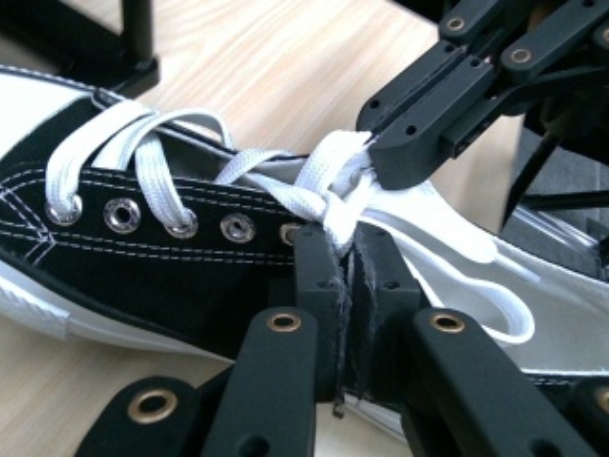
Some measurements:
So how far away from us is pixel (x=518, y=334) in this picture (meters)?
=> 0.114
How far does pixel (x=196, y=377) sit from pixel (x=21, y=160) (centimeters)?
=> 10.4
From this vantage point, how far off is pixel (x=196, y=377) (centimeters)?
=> 16.5
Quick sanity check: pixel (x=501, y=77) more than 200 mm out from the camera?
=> nope
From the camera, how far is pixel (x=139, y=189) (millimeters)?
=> 98
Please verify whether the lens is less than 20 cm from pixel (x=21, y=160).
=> yep
